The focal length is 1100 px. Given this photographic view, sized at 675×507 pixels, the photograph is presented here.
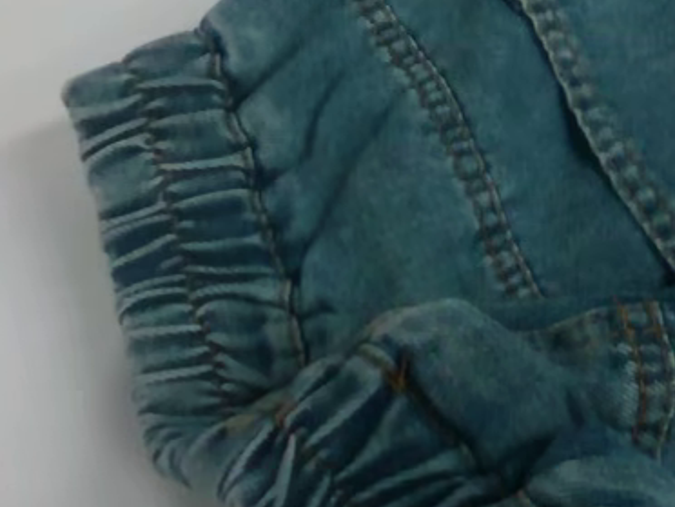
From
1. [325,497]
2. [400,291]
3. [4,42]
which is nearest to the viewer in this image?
[325,497]

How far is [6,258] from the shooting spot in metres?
0.29

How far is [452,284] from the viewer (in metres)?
0.28

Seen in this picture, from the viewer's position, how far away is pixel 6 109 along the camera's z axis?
1.022 feet

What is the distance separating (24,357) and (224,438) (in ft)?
0.20

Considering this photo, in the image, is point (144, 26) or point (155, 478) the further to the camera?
point (144, 26)

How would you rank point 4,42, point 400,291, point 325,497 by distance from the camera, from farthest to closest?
point 4,42, point 400,291, point 325,497

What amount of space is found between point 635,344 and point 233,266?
0.10 meters

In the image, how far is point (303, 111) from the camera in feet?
0.96

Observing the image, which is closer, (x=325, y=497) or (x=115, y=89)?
(x=325, y=497)

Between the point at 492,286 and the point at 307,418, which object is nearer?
the point at 307,418

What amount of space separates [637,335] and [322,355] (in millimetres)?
77

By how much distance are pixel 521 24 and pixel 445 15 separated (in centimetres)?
2.1

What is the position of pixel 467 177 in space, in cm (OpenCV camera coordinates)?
(3.4, -2.0, 28.9)

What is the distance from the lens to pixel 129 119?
0.936 feet

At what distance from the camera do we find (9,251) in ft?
0.96

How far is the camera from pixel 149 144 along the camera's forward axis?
28.5cm

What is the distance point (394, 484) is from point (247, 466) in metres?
0.03

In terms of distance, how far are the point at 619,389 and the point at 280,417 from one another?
3.25 inches

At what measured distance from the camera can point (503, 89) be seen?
0.30 m

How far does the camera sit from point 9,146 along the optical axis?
0.31 metres

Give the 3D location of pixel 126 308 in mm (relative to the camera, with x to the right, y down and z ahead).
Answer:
(-53, 14, 275)

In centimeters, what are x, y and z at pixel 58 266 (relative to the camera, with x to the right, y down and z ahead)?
(-7.3, 0.3, 28.9)
